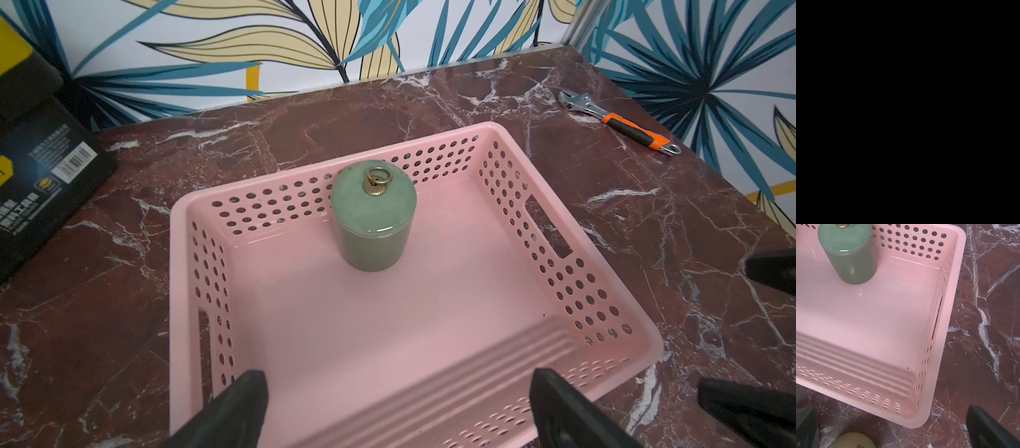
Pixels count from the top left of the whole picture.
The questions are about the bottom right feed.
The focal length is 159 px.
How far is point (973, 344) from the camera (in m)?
0.265
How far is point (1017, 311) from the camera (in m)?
0.280
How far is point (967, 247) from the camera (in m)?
0.324
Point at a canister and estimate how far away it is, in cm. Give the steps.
Position in the image: (849, 250)
Endpoints: (824, 250), (872, 242)
Size in the image = sqrt((872 - 824)^2 + (250 - 242)^2) = 49 px
Real size ≈ 6.9 cm
Distance from the camera = focal length * real size / size in the image = 159 * 6.9 / 49 = 22.4 cm
